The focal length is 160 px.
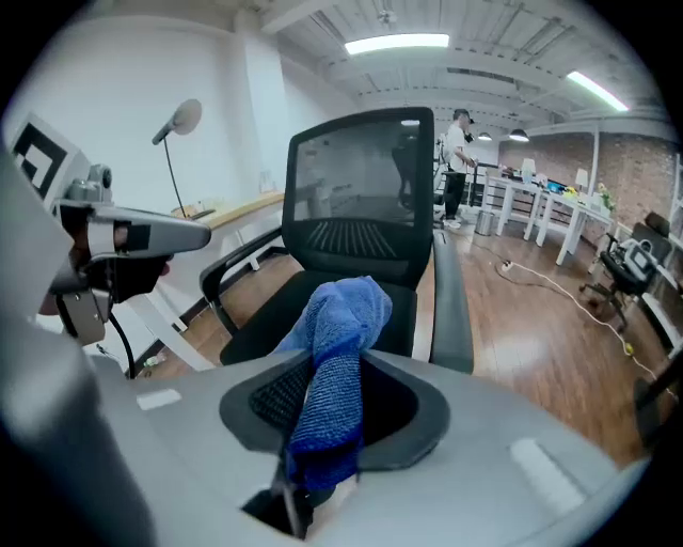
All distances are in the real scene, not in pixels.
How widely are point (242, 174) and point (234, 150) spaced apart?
0.264 metres

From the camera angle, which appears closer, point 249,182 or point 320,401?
point 320,401

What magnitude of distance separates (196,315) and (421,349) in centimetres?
175.7

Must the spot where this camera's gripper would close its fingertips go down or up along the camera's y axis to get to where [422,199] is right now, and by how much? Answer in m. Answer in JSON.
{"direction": "up", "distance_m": 0.228}

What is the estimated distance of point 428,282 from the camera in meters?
1.190

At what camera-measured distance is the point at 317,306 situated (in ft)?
0.386

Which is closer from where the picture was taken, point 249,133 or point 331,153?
point 331,153

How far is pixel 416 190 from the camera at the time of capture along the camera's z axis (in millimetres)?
353

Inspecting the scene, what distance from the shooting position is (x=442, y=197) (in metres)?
1.854

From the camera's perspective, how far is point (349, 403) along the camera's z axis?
3.07 inches

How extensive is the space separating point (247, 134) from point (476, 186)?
11.774 ft

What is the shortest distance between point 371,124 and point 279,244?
1.664 m

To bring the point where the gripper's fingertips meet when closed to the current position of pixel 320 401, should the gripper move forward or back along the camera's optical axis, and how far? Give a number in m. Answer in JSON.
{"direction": "back", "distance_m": 0.028}

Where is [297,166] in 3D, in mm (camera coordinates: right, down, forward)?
(-147, -369, 502)

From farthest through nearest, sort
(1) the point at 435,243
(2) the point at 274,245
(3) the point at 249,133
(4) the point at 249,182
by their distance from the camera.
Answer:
(2) the point at 274,245 → (4) the point at 249,182 → (3) the point at 249,133 → (1) the point at 435,243

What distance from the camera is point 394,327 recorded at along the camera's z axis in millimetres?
408

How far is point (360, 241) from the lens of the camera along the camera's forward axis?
485 mm

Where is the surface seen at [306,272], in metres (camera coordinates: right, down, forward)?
(-0.136, 0.010, 0.674)

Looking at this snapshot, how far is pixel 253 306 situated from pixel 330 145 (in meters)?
1.222

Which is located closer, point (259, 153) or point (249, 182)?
point (259, 153)

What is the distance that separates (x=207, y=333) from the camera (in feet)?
3.223

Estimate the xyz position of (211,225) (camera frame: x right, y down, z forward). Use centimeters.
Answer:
(-39.0, -13.7, 41.0)

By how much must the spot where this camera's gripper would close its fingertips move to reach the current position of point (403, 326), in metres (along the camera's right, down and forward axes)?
(0.182, 0.098, 0.299)

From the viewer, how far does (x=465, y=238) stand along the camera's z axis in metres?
1.694

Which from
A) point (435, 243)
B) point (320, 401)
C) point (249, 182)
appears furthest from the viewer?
point (249, 182)

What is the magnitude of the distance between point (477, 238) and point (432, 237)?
204.4 cm

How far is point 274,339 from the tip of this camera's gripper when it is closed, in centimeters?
39.9
